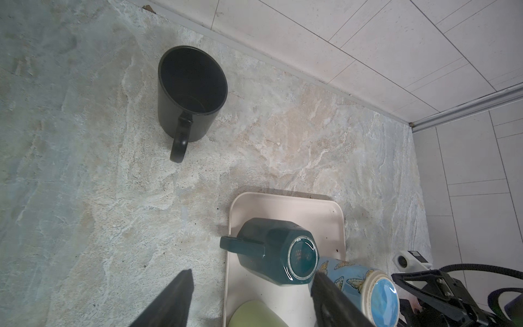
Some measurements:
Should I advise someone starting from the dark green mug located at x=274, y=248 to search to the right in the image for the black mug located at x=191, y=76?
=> no
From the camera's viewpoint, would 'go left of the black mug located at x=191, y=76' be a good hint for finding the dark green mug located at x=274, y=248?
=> no
